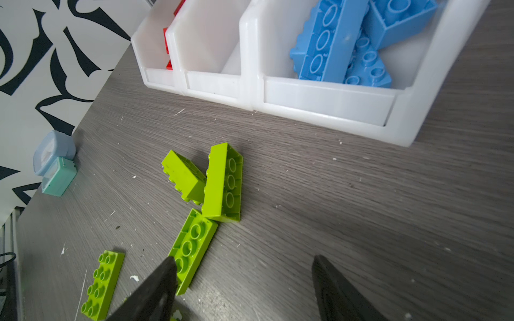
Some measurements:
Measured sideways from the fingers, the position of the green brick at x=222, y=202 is 19 mm to the left.
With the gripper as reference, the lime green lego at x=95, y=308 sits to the left.
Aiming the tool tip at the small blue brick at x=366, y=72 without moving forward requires 95 mm to the right and 82 mm up.
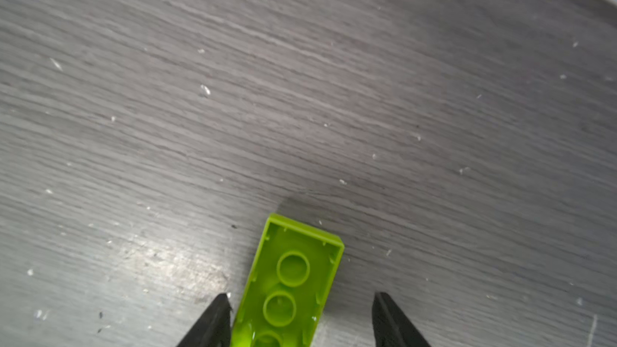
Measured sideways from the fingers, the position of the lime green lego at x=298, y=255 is 1 mm to the left.
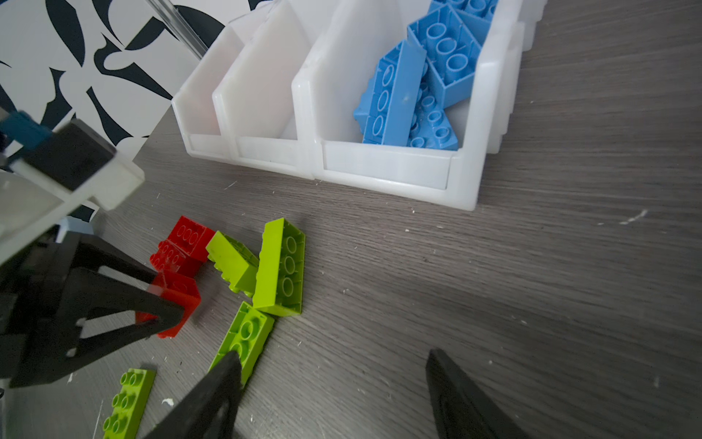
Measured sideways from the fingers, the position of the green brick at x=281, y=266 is 38 mm to the left.
